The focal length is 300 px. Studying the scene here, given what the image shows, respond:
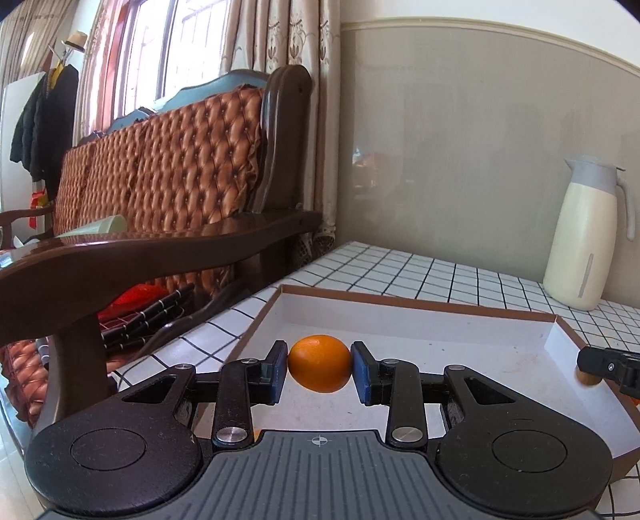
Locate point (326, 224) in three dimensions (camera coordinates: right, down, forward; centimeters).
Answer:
(1.6, -12.1, 69.2)

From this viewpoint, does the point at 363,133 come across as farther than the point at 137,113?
No

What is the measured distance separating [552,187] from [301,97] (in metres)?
0.57

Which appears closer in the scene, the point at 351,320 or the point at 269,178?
the point at 351,320

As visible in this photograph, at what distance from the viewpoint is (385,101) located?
57.8 centimetres

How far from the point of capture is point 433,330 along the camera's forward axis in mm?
298

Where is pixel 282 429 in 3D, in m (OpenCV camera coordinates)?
(-0.026, 0.108, 0.192)

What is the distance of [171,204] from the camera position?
638 mm

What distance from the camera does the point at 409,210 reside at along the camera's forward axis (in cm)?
63.1

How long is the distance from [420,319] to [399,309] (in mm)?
25

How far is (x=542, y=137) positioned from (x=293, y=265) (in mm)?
619

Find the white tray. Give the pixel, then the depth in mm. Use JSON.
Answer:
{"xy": [460, 316], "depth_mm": 290}

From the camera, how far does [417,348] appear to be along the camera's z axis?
0.953 feet

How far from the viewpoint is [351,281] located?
1.518ft

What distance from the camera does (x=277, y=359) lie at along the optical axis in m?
0.12

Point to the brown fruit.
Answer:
[585,377]

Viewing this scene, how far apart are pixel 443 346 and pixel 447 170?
0.43 m

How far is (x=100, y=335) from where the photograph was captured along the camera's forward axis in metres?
0.27

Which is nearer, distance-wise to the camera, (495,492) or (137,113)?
(495,492)
